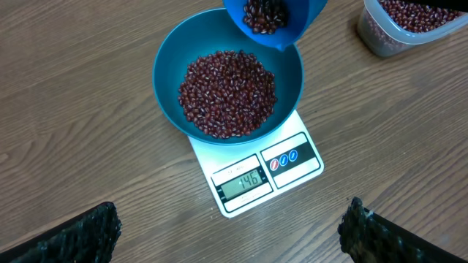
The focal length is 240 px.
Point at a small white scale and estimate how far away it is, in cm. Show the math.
Location: (256, 169)
Endpoints: (206, 179), (309, 133)
Span in the image = √((309 − 206)² + (179 − 133)²) = 113 px
Physical span ≈ 15.4 cm
Depth = focal length × physical span ÷ span in the image = 240 × 15.4 ÷ 113 = 32.7 cm
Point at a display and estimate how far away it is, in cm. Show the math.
Location: (247, 181)
Endpoints: (223, 193), (259, 175)
Span in the image = √((259 − 223)² + (193 − 175)²) = 40 px
Physical span ≈ 5.2 cm
Depth = focal length × physical span ÷ span in the image = 240 × 5.2 ÷ 40 = 31.2 cm
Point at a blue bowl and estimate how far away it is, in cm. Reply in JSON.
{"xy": [208, 33], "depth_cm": 30.9}
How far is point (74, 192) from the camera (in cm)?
33.0
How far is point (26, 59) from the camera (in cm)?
38.5
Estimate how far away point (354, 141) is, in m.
0.349
